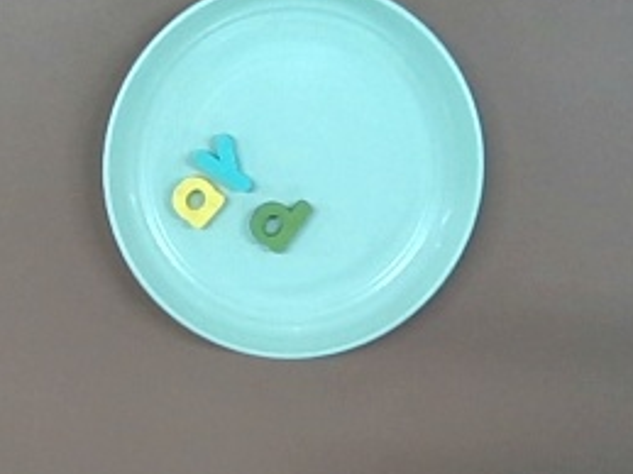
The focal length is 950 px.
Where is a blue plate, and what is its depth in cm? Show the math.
Pixel: (348, 111)
Edges: (103, 167), (482, 167)
Apparent size = 482 − 103 = 379 px
True size ≈ 19.8 cm
Depth = focal length × true size ÷ apparent size = 950 × 19.8 ÷ 379 = 49.6 cm
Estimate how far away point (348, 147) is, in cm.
50.9
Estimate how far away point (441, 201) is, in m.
0.51
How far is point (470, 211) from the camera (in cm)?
49.8
